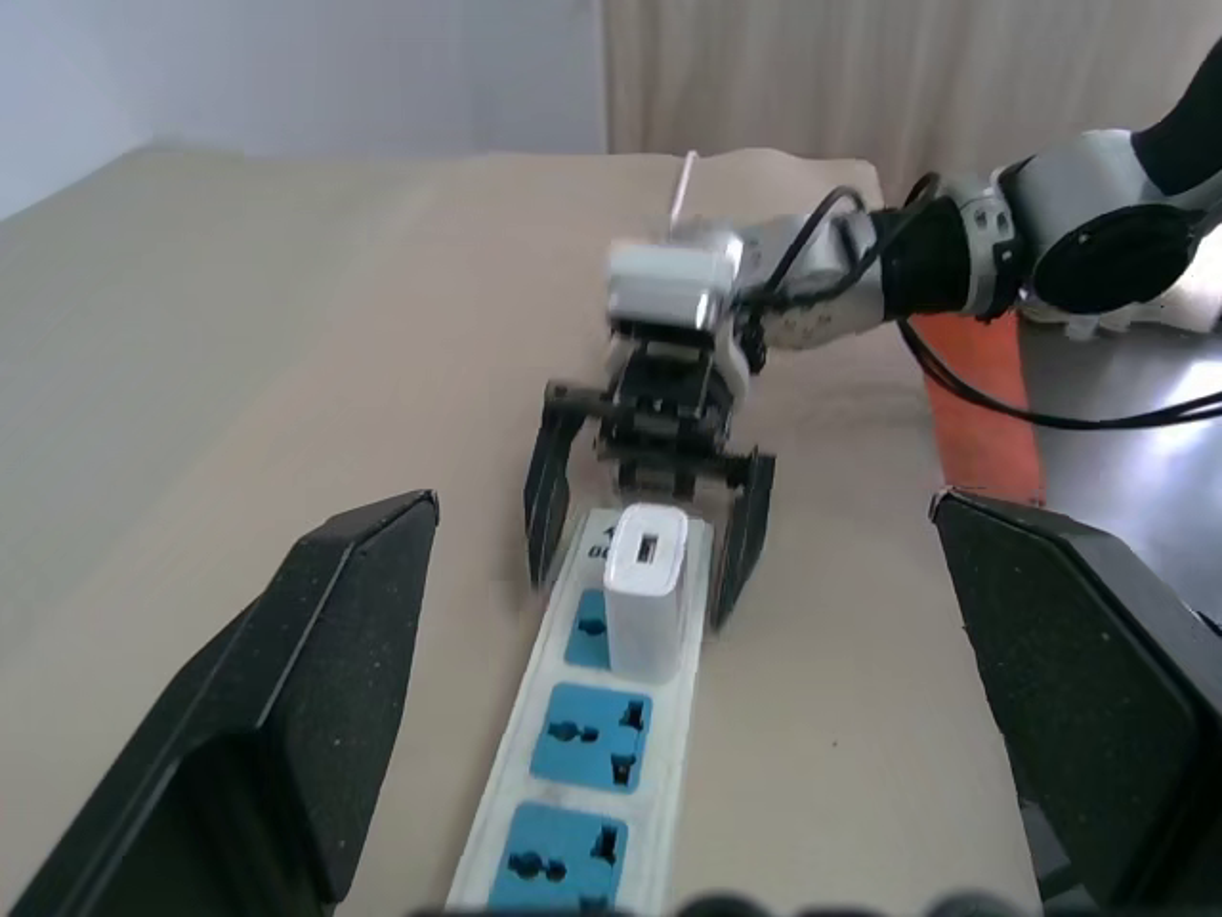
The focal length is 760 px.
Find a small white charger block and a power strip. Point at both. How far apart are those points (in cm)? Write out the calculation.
Small white charger block: pixel (642, 574), depth ≈ 25.1 cm
Power strip: pixel (575, 822), depth ≈ 23.8 cm
Gap across the image ≈ 8.0 cm
Depth gap = 25.1 − 23.8 = 1.3 cm
Total distance = √(gap across the image² + depth gap²) = √(8.0² + 1.3²) = 8.1 cm
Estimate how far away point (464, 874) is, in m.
0.232
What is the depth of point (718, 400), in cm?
31.9
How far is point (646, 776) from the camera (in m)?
0.252
